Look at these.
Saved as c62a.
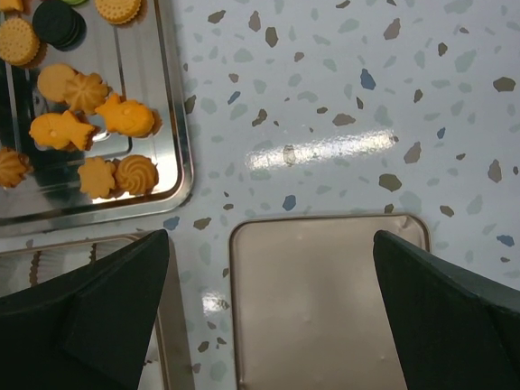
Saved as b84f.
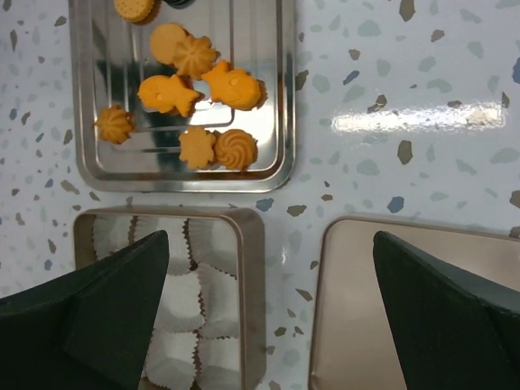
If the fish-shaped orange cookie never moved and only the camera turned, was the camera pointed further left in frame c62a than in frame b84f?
no

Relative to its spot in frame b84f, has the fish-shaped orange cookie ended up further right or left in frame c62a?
left

